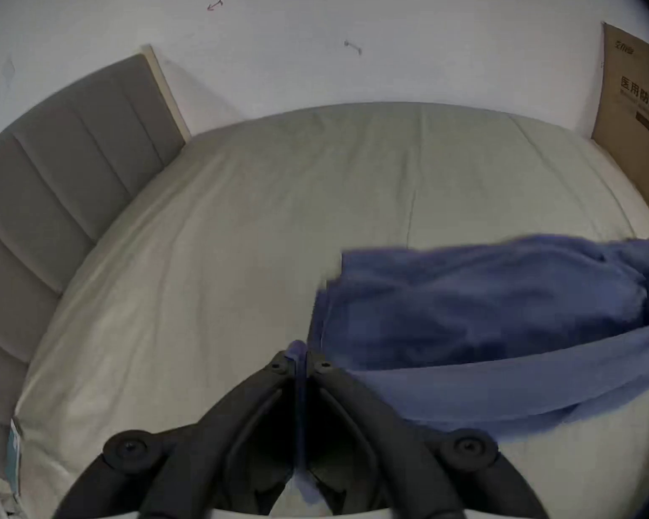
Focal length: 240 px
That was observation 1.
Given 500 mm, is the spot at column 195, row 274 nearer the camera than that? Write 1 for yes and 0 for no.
1

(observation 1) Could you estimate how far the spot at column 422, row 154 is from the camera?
353 mm.

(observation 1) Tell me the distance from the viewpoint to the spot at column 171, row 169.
512 mm.

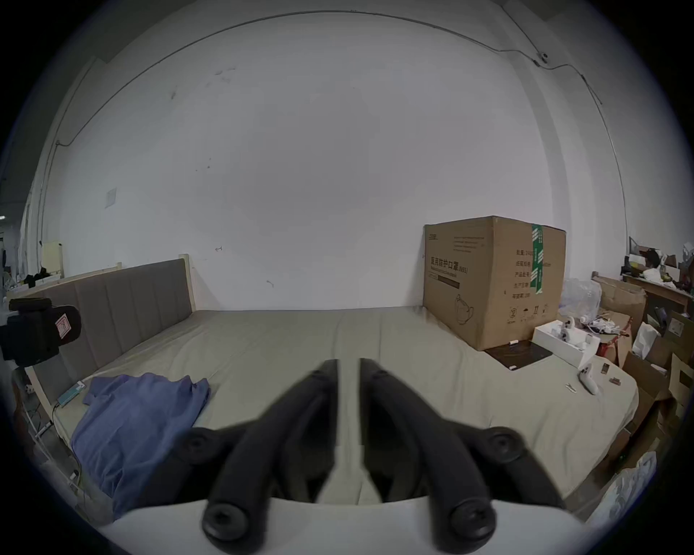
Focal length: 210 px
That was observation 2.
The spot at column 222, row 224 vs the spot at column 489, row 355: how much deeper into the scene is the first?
490 mm.

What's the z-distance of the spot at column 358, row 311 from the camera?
1149 mm.

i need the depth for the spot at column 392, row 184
1079 mm.

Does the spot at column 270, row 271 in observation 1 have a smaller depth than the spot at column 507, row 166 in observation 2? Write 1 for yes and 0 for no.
1

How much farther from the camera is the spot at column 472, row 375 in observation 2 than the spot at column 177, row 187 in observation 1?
82 mm.

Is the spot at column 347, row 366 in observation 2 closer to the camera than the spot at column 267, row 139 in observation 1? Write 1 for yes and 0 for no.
0

